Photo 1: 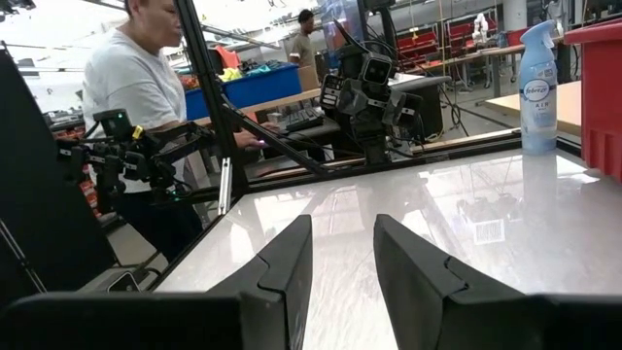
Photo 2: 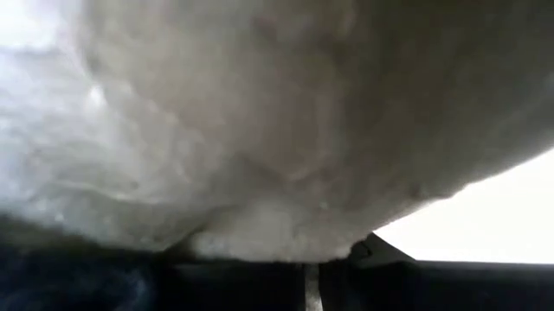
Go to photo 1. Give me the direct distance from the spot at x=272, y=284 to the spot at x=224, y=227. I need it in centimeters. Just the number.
66.6
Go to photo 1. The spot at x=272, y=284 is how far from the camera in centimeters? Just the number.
6.1
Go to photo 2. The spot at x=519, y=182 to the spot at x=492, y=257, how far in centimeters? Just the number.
3.6
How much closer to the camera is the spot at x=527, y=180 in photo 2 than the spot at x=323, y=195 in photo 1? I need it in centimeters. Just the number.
61.4
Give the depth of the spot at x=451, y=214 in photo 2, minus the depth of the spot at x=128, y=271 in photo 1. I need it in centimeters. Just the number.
-34.5
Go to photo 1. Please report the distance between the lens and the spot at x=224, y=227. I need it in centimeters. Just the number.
69.4
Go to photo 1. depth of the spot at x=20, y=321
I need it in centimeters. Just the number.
3.7
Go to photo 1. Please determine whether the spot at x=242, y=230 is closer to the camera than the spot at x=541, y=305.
no
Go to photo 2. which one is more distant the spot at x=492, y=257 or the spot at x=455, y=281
spot at x=492, y=257
